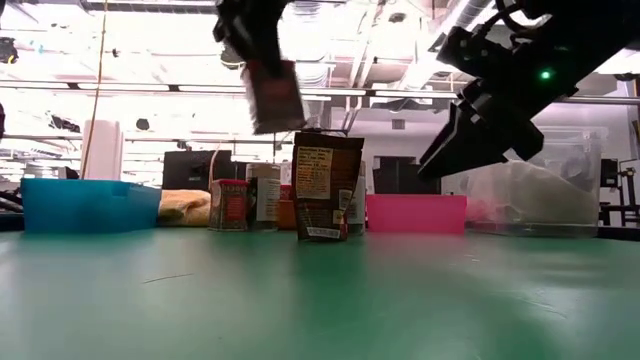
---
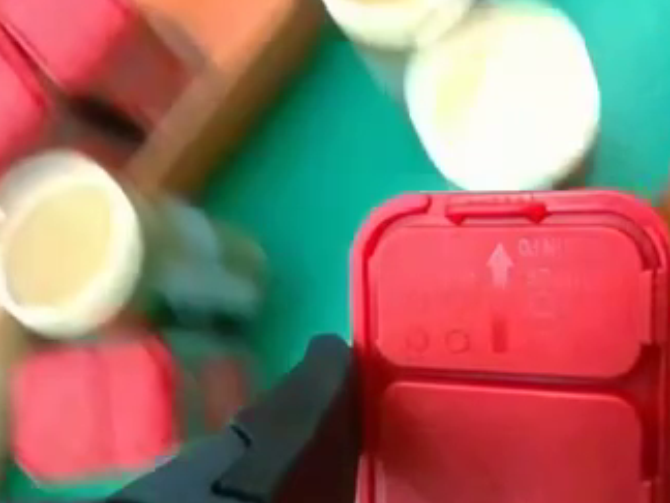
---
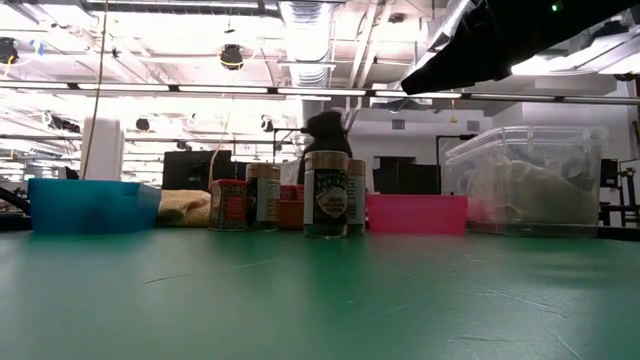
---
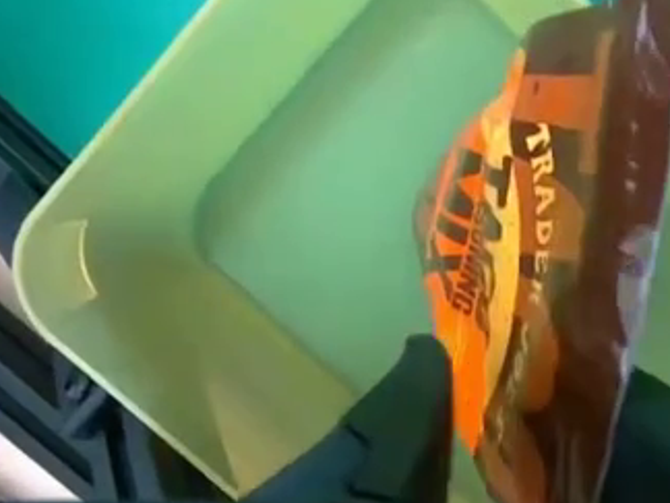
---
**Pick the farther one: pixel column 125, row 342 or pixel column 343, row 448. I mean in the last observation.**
pixel column 125, row 342

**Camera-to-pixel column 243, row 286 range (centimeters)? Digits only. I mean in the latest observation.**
20.7

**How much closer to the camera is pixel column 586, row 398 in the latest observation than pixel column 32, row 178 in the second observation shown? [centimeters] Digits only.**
16.7

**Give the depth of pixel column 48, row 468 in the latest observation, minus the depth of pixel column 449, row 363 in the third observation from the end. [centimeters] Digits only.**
12.1

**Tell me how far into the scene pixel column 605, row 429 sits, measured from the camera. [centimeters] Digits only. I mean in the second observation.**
8.5

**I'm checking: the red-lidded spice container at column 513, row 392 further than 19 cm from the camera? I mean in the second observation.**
no

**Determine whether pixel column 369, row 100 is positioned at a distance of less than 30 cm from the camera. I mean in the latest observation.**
yes

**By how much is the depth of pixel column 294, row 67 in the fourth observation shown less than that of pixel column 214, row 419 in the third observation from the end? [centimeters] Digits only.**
8.9

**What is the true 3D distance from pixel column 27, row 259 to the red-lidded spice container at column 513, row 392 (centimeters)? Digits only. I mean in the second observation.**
18.6

